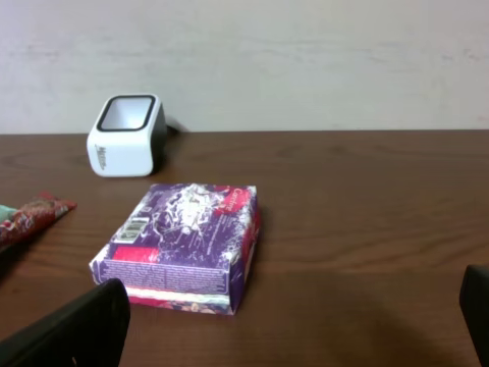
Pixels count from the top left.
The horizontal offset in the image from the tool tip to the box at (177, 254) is 8.6 cm to the left.
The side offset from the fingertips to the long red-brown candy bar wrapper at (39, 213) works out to 27.4 cm to the left.
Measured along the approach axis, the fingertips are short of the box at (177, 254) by 14.1 cm.
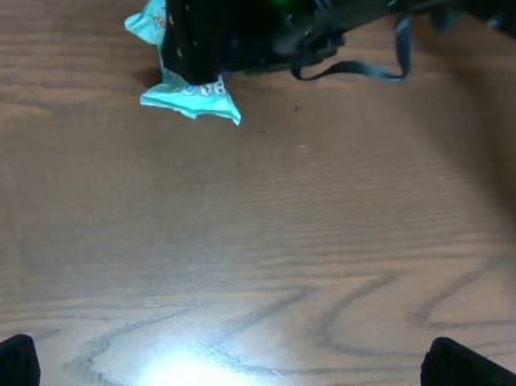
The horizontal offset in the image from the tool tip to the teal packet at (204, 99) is 1.8 cm to the left.
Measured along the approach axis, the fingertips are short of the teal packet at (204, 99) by 25.7 cm.
